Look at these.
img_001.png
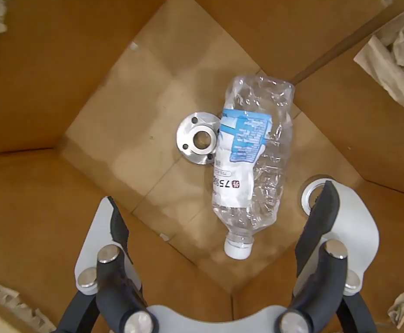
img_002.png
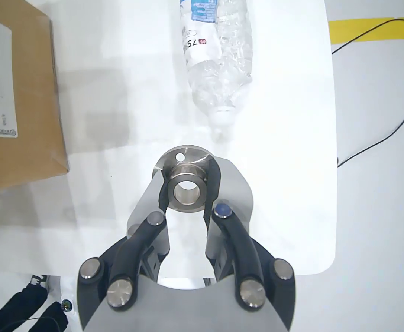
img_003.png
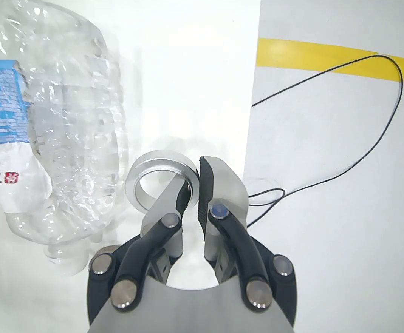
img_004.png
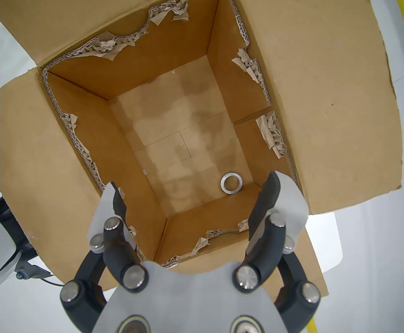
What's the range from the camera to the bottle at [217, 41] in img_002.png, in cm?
18.8
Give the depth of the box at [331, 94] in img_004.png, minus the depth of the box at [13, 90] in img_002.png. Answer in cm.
-3.8
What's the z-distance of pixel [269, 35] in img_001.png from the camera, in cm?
15.9
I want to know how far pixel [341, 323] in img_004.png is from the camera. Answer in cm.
56.2
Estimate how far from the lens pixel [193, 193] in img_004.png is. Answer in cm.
35.4
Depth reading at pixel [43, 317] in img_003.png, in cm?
20.7
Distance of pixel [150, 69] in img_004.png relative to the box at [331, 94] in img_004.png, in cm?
28.1
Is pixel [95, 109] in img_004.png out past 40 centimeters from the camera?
no
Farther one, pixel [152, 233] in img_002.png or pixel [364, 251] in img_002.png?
pixel [364, 251] in img_002.png
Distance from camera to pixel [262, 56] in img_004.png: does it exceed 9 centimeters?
yes
